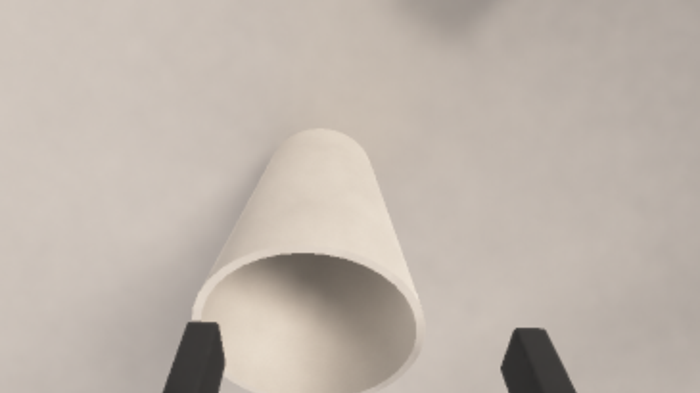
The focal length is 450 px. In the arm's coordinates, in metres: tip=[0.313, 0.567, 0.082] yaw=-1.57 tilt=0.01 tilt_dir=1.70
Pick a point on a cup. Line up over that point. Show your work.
Cup: pixel (313, 300)
Where the gripper would land: (355, 172)
Offset right in the picture ≈ -0.018 m
Offset up in the picture ≈ -0.055 m
Picture right, in the arm's axes = (cos(yaw), sin(yaw)) = (cos(-1.57), sin(-1.57)) = (0.001, -1.000)
Picture up, in the arm's axes = (-sin(yaw), cos(yaw)) = (1.000, 0.001)
Move = offset right × picture right + offset up × picture up = -0.018 × (0.001, -1.000) + (-0.055) × (1.000, 0.001) = (-0.055, 0.018) m
Goal = tip + move = (0.313, 0.567) + (-0.055, 0.018) = (0.258, 0.585) m
Distance to move = √((-0.055)² + 0.018²) = 0.058 m
Lined up already (within 0.02 m)? 0.058 ≥ 0.02, so no
